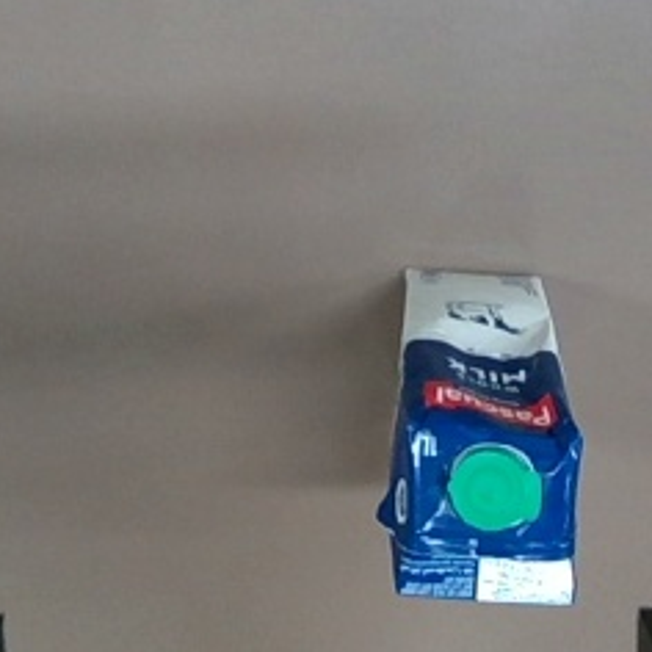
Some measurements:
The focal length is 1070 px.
Question: Grasp planning: width of the green cap? (Unit: millimeters)
Answer: Something like 34 mm.

